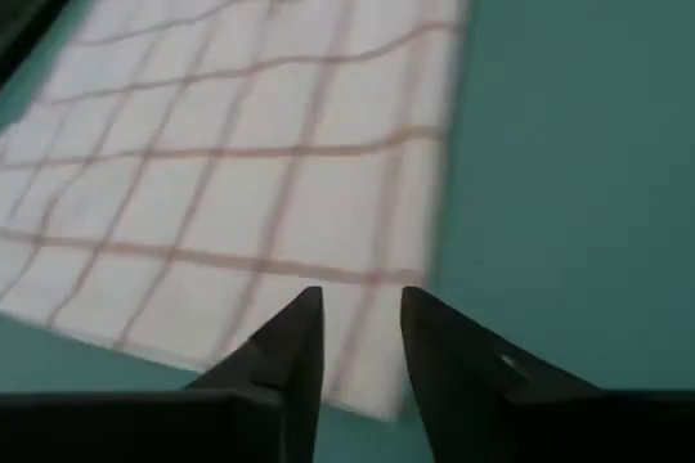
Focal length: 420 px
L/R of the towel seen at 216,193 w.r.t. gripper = left
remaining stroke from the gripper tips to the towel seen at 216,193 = 0.114m
